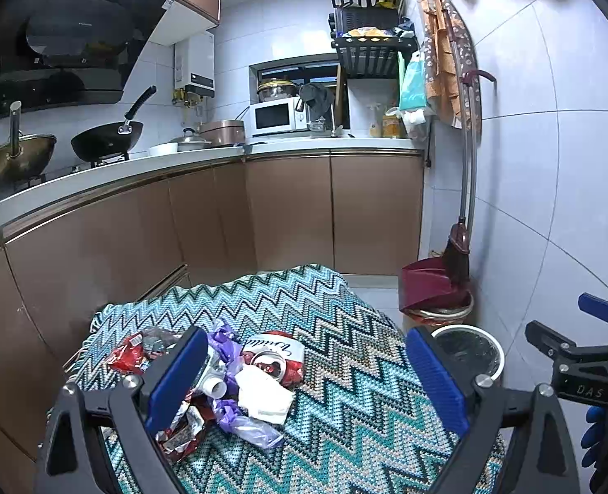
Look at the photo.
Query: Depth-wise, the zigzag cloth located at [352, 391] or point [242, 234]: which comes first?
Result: The zigzag cloth located at [352, 391].
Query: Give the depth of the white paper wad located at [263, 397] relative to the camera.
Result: About 27 cm.
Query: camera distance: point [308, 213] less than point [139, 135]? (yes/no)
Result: No.
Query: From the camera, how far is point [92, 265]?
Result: About 46 cm.
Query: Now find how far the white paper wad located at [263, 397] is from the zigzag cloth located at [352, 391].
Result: About 12 cm.
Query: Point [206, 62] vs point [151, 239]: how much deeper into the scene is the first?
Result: About 70 cm.
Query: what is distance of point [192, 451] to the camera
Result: About 20 cm.
